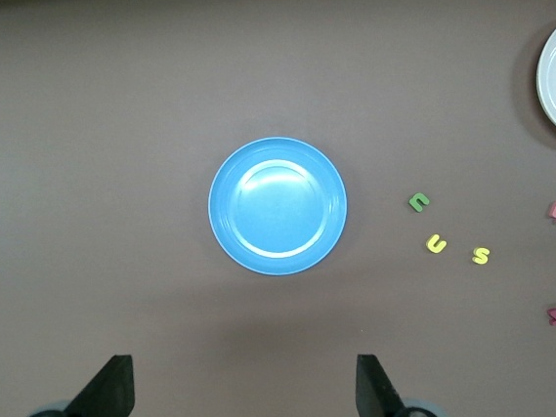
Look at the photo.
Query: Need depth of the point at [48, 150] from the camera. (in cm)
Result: About 55.9 cm
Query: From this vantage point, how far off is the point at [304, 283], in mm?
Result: About 568 mm
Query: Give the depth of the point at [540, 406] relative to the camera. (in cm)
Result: About 57.7 cm
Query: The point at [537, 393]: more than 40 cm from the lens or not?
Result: Yes
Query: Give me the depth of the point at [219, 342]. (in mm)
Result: About 569 mm
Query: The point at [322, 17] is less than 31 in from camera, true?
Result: Yes
